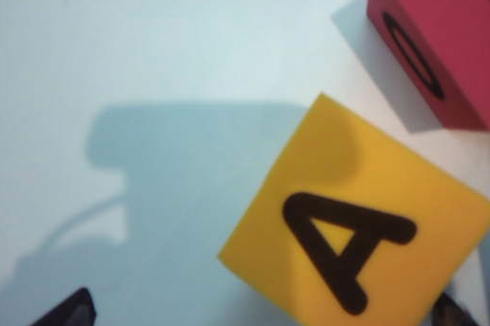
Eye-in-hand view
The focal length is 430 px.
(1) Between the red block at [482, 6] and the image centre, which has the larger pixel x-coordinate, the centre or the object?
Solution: The object
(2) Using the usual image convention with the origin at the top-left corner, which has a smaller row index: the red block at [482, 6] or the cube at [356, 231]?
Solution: The red block
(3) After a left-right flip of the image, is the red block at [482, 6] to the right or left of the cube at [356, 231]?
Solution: Left
